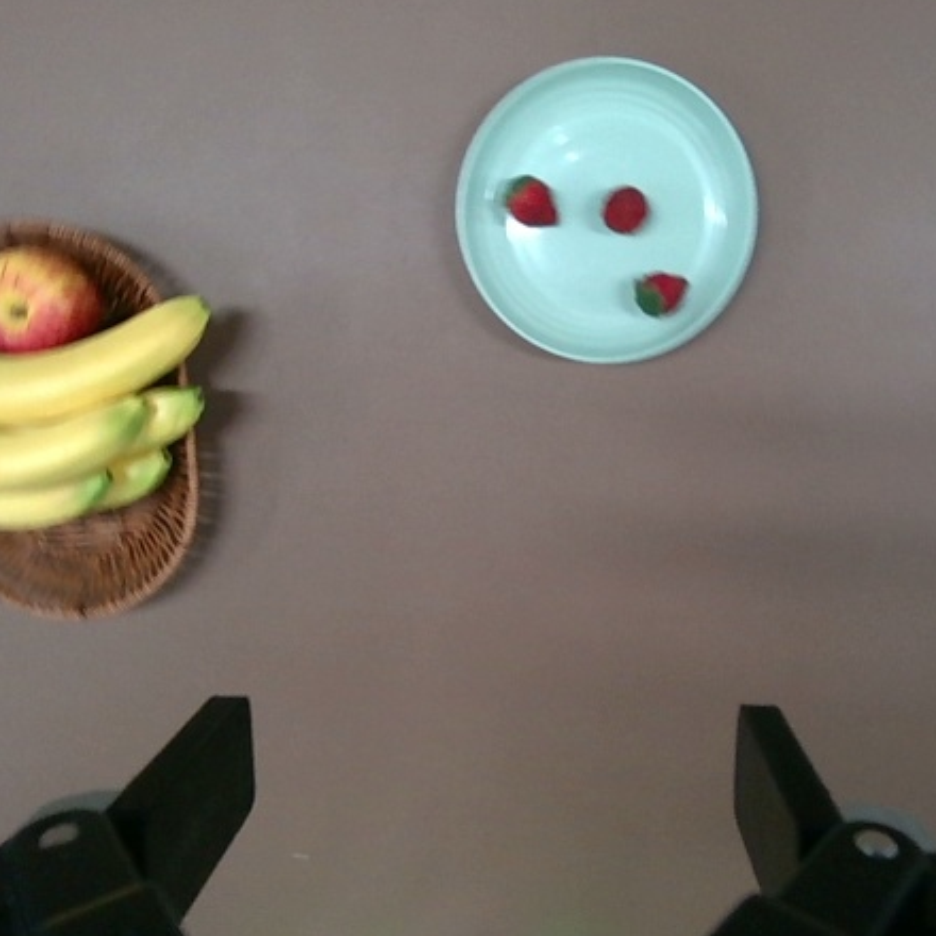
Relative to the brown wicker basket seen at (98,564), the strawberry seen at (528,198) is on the right in the image.
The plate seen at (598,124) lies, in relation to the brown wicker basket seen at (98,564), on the right side of it in the image.
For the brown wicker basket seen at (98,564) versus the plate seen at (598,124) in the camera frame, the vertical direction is down.
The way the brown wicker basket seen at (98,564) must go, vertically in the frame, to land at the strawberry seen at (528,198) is up.
